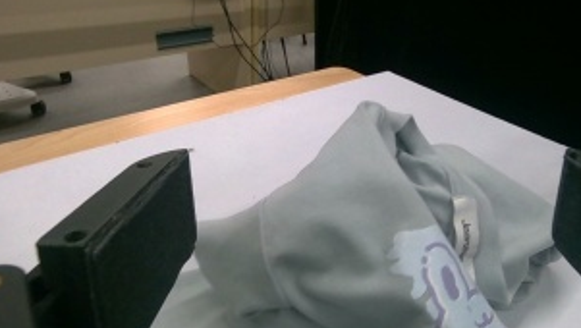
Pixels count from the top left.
> distance from camera to the surface at (381,0)?
1.089 m.
> How far does the surface at (110,159) lie from the point of view of this shot?
The camera is 0.402 m from the surface at (110,159).
> Compute the norm of the vector from the surface at (29,14) to the surface at (537,247).
They're about 1.391 m apart.
> Find the depth of the surface at (29,14).
Somewhere near 1.217 m.
> Estimate how far from the lens the surface at (116,31) is.
That's 1.371 m.
> dist the surface at (116,31) to the surface at (381,0)?
0.844 m or so.
> Using depth, how far is the surface at (107,47) from the surface at (110,159)?
Around 1.126 m, point to point.
